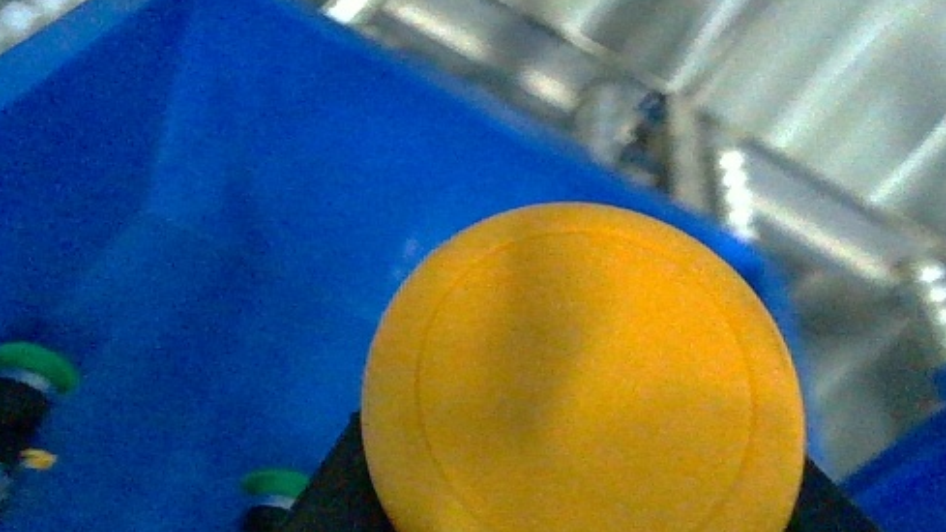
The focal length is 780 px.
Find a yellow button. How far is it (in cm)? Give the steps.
Position in the image: (587, 385)
Edges: (383, 322), (786, 524)
Span in the image = sqrt((786 - 383)^2 + (524 - 322)^2) = 451 px
Actual span: about 4.0 cm
Depth = focal length * actual span / span in the image = 780 * 4.0 / 451 = 6.9 cm
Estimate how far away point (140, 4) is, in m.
0.330
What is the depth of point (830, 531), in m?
0.069
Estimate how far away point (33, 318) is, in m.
0.358
